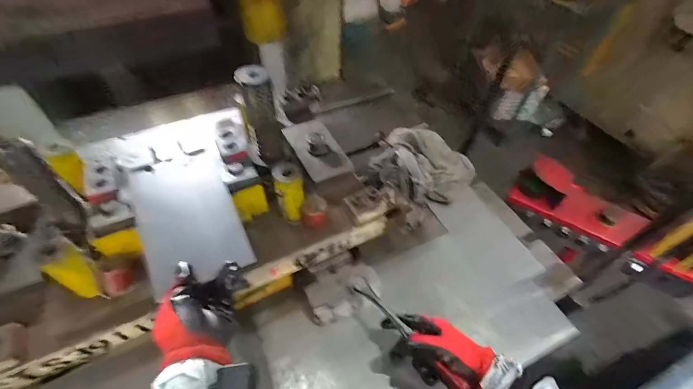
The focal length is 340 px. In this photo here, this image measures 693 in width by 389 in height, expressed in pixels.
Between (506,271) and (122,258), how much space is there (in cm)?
67.6

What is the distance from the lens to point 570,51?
84.40 inches

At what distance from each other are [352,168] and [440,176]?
0.273 m

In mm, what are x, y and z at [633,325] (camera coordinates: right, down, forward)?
(1071, 491, 1268)

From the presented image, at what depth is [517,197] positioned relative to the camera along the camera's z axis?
3.758 feet

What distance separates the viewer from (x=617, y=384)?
4.593ft

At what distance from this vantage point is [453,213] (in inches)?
29.55

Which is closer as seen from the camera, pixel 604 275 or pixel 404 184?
pixel 404 184

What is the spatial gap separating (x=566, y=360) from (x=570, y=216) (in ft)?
2.823

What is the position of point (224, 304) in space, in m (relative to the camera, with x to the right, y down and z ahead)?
(-0.145, 0.131, 0.404)

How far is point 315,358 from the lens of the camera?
54.6 cm

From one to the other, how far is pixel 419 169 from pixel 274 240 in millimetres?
370

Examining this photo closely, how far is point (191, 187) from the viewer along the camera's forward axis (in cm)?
48.5

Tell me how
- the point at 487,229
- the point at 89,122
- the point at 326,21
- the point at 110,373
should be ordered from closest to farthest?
the point at 110,373, the point at 487,229, the point at 326,21, the point at 89,122

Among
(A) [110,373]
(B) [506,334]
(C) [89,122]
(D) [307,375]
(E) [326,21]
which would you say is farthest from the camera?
(C) [89,122]

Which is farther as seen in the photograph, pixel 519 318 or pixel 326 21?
pixel 326 21

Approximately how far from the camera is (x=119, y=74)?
1.844 metres

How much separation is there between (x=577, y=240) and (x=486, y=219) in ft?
1.904

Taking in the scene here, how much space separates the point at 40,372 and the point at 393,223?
575mm

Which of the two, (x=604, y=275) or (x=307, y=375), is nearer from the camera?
(x=307, y=375)

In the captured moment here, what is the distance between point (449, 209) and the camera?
753 mm

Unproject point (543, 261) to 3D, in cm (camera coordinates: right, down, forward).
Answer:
(39.4, 13.4, 67.9)

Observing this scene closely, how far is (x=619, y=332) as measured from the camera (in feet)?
4.357
